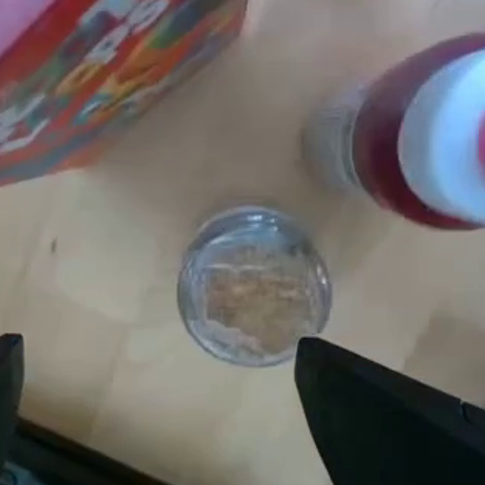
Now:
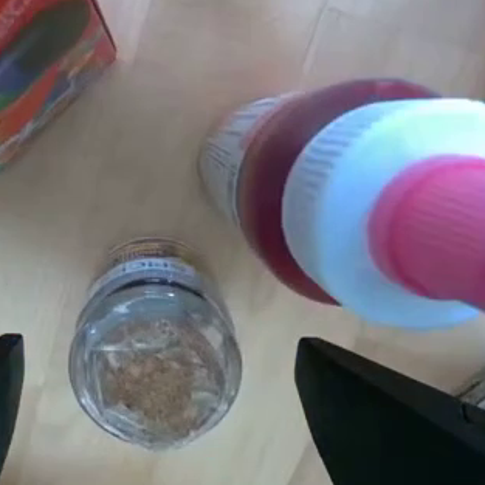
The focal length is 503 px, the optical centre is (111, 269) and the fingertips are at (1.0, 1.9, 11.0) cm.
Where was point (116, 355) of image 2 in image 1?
[223, 274]
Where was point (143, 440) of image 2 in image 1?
[236, 354]
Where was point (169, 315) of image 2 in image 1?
[274, 244]
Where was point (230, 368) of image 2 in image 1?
[321, 304]
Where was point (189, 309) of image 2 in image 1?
[292, 243]
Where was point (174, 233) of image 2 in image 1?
[273, 195]
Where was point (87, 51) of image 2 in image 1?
[228, 15]
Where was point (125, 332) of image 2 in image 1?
[233, 255]
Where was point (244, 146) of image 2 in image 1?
[364, 94]
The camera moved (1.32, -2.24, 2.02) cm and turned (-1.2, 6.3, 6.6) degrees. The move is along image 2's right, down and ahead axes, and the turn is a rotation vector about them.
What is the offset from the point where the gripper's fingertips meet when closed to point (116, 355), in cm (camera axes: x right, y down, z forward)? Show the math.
In image 1: (223, 274)
Lens distortion: small
Without the rotation = (223, 274) rotated by (1.2, -6.3, -6.6) degrees = (165, 254)
Parallax in y = 254 - 355 = -101 px
Pixels from centre = 254 - 269 = -15 px
Depth = (focal length × move down - pixels from centre × move ahead) / parallax = (503 × (-2.24) - (-15) × 2.02) / (-101) = (-1126.72 - (-30.3)) / (-101) = -1096.42 / (-101) = 10.9 cm
Right of the camera = (x - centre x) × depth / focal length = (116 - 111) × 10.9 / 503 = 0.1 cm
Down from the camera = (y - centre y) × depth / focal length = (355 - 269) × 10.9 / 503 = 1.9 cm
From the fingertips = (right, down, depth) - fingertips = (0.1, 1.9, 10.9) - (1.0, 1.9, 11.0) = (-0.9, 0.0, -0.1) cm
Between the fingers? yes
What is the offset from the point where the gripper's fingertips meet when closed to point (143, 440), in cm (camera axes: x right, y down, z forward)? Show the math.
In image 1: (236, 354)
Lens distortion: small
Without the rotation = (236, 354) rotated by (1.2, -6.3, -6.6) degrees = (186, 330)
Parallax in y = 330 - 440 = -110 px
Pixels from centre = 330 - 269 = 61 px
Depth = (focal length × move down - pixels from centre × move ahead) / parallax = (503 × (-2.24) - 61 × 2.02) / (-110) = (-1126.72 - 123.22) / (-110) = -1249.94 / (-110) = 11.4 cm
Right of the camera = (x - centre x) × depth / focal length = (143 - 111) × 11.4 / 503 = 0.7 cm
Down from the camera = (y - centre y) × depth / focal length = (440 - 269) × 11.4 / 503 = 3.9 cm
From the fingertips = (right, down, depth) - fingertips = (0.7, 3.9, 11.4) - (1.0, 1.9, 11.0) = (-0.3, 2.0, 0.4) cm
Between the fingers? no
